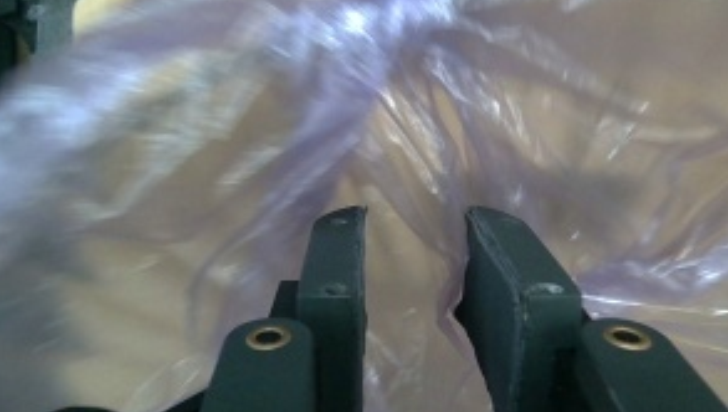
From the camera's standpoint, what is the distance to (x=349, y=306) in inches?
2.95

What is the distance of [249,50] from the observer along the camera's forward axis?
0.495 feet

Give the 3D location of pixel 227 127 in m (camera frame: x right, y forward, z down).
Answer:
(-0.040, 0.159, -0.023)

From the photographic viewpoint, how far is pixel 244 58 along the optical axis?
15.2 centimetres

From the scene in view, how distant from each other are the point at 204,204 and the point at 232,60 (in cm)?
4.4

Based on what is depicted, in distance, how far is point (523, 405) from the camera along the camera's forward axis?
7.6cm

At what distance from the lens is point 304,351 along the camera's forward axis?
67mm

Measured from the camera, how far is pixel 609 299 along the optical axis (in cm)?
14.5

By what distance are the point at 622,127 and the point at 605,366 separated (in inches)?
3.49

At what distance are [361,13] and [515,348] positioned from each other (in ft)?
0.327

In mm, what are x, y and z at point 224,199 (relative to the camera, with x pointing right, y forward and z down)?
(-42, 165, -2)

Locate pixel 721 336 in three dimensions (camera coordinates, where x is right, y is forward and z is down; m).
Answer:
(0.092, 0.135, 0.033)

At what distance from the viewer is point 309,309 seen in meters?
0.075

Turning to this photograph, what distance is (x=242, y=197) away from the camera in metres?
0.164

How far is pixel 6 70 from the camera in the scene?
318mm

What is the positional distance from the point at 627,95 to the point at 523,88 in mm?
26
